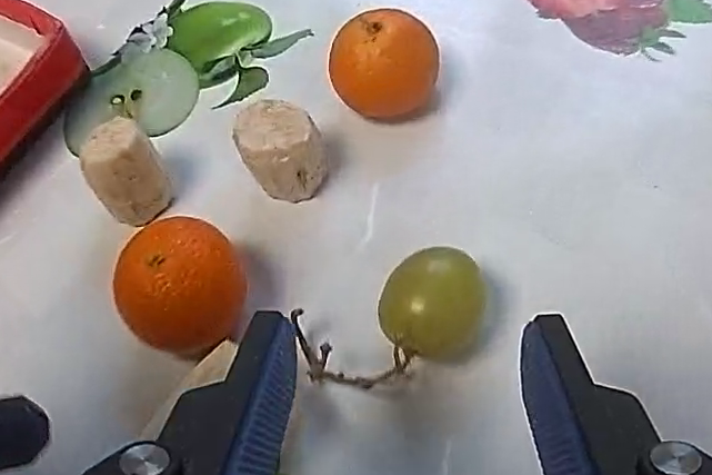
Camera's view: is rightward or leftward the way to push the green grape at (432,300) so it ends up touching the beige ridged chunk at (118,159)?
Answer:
leftward
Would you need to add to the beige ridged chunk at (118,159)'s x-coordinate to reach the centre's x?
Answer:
yes
